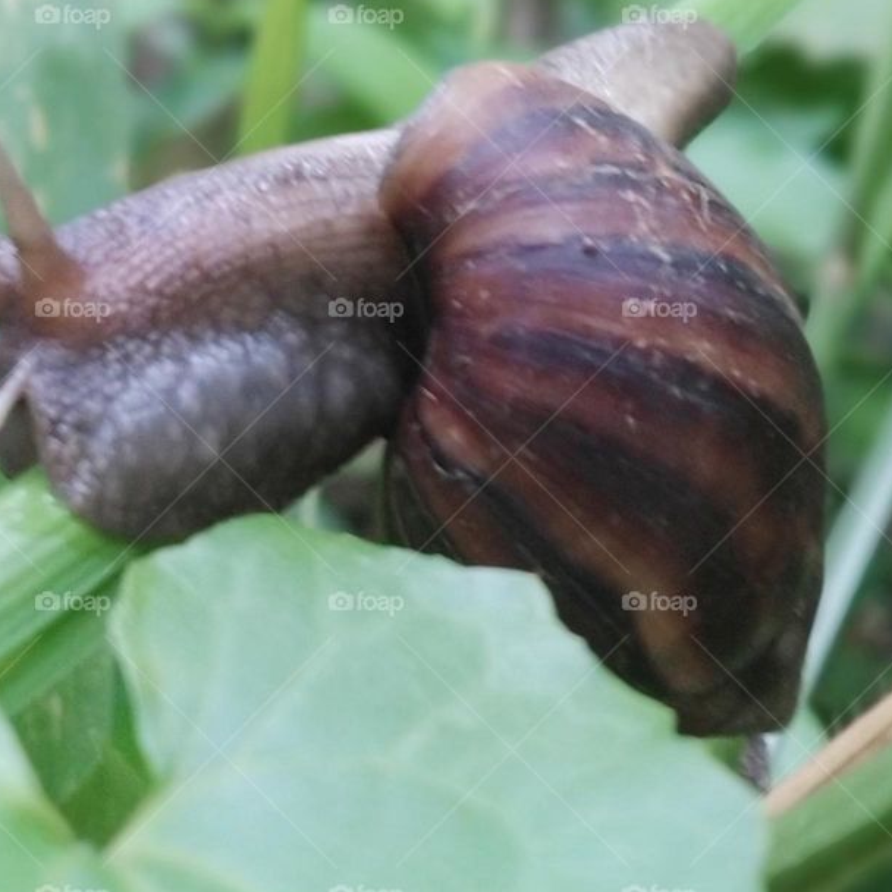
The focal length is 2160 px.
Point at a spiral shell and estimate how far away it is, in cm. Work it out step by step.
Pixel: (609, 392)
Endpoints: (468, 69), (756, 726)
Size in pixels = √((756 − 468)² + (726 − 69)²) = 717 px
True size ≈ 6.0 cm
Depth = focal length × true size / size in pixels = 2160 × 6.0 / 717 = 18.1 cm
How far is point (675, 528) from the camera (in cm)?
17.7
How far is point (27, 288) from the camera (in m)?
0.192
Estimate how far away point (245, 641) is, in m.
0.152
